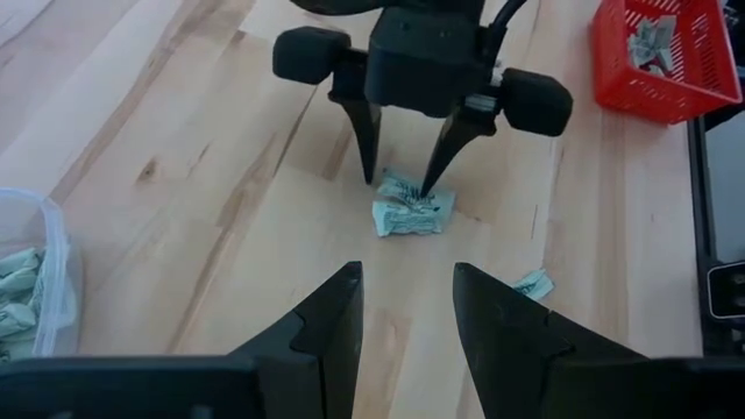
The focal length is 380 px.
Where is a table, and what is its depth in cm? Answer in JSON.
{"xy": [405, 291], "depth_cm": 27.1}
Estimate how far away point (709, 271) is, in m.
0.309
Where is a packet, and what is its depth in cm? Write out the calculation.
Location: (410, 212)
Endpoints: (374, 200), (446, 224)
Size in pixels = sqrt((446 - 374)^2 + (224 - 200)^2) = 76 px
True size ≈ 5.9 cm
Distance from the camera = focal length * true size / size in pixels = 380 * 5.9 / 76 = 29.5 cm
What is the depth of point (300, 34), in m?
0.239
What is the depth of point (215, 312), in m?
0.243
